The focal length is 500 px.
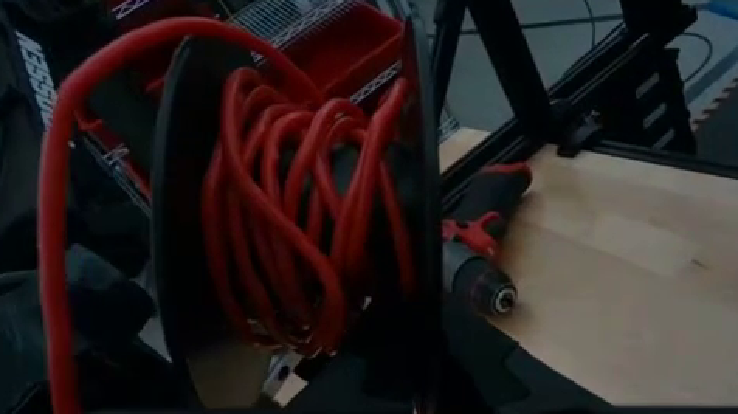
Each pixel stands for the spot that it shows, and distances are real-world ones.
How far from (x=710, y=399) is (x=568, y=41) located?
2.877 meters

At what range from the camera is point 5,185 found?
0.291m

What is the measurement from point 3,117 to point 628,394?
431mm

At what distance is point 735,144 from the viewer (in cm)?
150.2

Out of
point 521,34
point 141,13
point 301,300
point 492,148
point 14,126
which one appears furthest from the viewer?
point 141,13

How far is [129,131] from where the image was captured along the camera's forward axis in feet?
1.500

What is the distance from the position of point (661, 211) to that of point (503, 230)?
5.56 inches

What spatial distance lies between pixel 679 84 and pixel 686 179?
293 millimetres

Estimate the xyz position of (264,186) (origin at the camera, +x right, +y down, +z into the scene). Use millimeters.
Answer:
(-20, -4, 96)

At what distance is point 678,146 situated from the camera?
2.262ft

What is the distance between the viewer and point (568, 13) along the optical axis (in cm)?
306.7

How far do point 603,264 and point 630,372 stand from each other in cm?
11.0

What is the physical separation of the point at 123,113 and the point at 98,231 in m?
0.242

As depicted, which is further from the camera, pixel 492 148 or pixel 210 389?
pixel 492 148

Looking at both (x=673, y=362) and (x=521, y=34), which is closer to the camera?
(x=673, y=362)

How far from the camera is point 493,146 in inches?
24.97

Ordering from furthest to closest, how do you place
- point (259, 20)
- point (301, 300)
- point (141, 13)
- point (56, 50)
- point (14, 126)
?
point (259, 20) → point (141, 13) → point (56, 50) → point (14, 126) → point (301, 300)

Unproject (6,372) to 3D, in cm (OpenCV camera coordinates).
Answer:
(-10.2, 4.7, 14.1)

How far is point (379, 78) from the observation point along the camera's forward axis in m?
1.944

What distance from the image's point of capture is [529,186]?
0.564m

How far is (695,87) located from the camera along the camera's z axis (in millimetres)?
1860

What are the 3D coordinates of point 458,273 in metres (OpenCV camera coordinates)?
(0.078, 0.058, 0.436)

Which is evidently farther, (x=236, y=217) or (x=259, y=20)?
(x=259, y=20)
